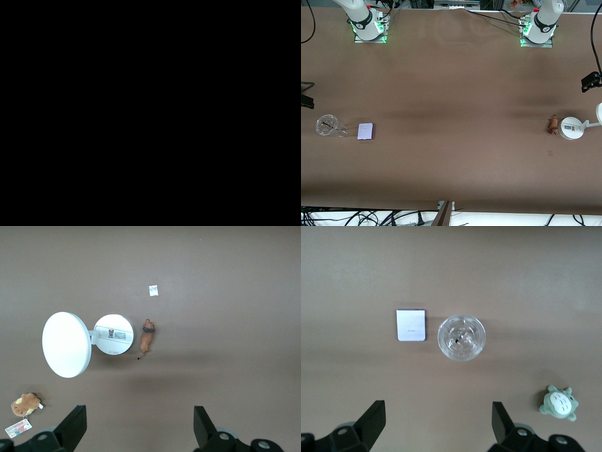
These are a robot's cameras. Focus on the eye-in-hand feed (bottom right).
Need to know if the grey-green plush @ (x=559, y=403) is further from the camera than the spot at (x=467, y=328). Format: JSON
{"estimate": true}
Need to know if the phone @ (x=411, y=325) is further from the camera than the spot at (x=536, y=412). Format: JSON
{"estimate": false}
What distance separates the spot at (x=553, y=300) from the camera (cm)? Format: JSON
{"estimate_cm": 50.9}
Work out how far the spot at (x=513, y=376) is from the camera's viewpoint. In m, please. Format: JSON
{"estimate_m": 0.557}
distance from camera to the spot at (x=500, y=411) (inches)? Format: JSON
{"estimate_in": 5.0}
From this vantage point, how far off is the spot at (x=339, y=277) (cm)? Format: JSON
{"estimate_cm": 46.9}
